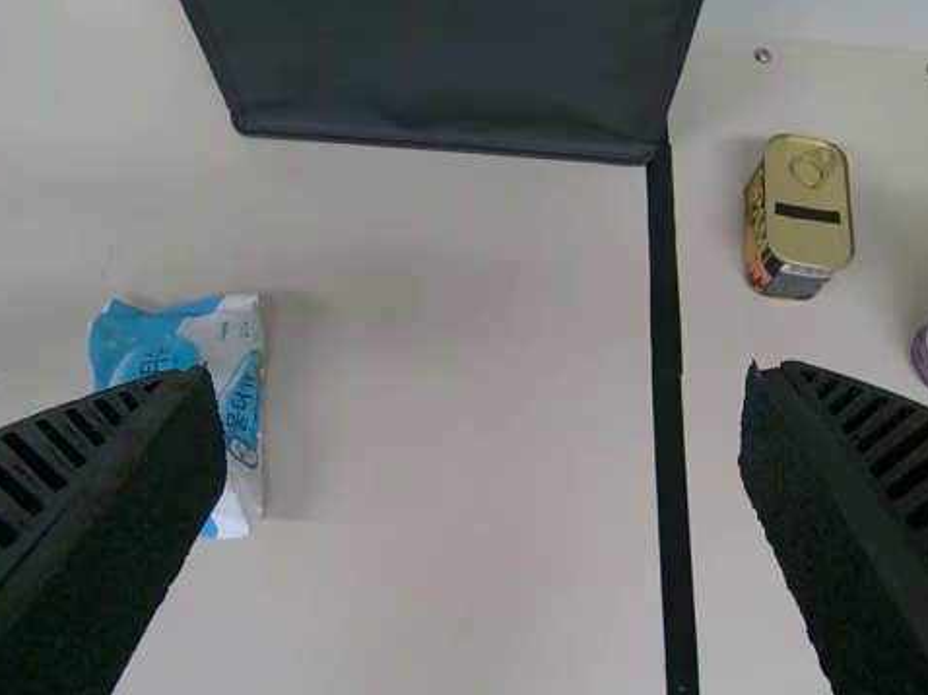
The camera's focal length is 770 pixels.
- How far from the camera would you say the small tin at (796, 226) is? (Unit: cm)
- 47.6 cm
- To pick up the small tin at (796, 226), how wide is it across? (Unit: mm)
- 63 mm
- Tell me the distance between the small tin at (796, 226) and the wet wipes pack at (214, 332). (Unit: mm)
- 350 mm
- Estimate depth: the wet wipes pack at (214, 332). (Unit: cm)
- 41.5 cm
